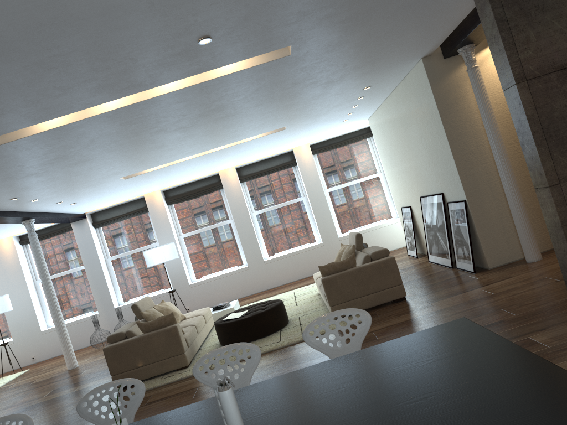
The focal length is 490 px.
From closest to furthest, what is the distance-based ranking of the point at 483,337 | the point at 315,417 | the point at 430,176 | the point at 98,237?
1. the point at 315,417
2. the point at 483,337
3. the point at 430,176
4. the point at 98,237

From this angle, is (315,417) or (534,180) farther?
(534,180)

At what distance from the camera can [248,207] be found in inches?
469

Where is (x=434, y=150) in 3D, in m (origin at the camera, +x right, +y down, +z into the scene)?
(2.22, -0.92, 7.24)

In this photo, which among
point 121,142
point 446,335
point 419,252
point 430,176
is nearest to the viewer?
point 446,335

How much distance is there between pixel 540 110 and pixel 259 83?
2.85 metres

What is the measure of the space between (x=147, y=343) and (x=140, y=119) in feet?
9.41

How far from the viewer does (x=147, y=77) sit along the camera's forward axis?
13.9 ft

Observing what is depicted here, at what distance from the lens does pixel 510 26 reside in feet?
15.0

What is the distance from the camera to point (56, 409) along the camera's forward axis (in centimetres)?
638

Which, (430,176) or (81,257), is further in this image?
(81,257)

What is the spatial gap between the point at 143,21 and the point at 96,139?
275 centimetres

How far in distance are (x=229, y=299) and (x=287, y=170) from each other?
3.39 metres

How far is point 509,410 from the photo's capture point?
146 cm

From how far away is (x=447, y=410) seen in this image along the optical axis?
1573 millimetres

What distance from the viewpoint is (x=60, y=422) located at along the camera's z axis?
5.70 metres

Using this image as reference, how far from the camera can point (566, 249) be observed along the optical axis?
15.1 ft

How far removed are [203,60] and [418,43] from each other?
9.49ft

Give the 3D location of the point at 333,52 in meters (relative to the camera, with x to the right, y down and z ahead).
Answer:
(0.52, -1.69, 5.16)

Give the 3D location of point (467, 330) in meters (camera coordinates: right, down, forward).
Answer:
(0.85, 0.54, 2.26)

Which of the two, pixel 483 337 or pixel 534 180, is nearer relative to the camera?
pixel 483 337

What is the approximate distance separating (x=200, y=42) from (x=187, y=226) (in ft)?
27.6

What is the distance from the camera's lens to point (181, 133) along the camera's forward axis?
665cm
